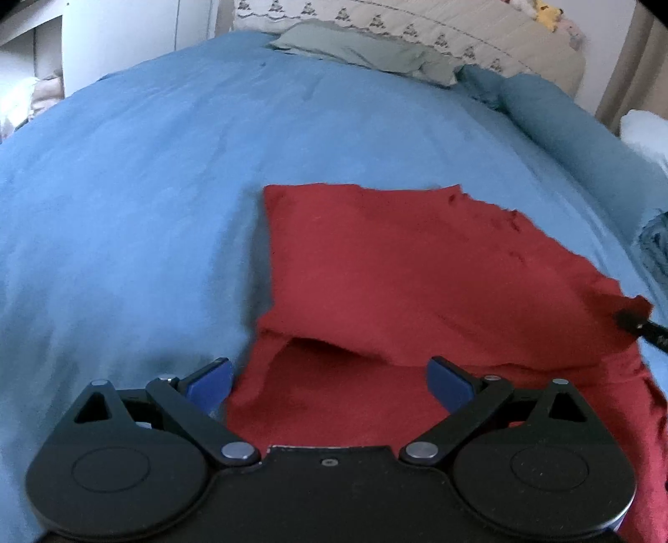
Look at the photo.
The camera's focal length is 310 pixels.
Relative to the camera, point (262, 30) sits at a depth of 98.6 cm.
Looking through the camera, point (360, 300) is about 18.1 cm away.
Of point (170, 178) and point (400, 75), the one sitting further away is point (400, 75).
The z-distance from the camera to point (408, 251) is 22.0 cm.
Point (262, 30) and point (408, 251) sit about 141.2 cm from each other.
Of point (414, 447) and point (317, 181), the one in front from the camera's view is point (414, 447).
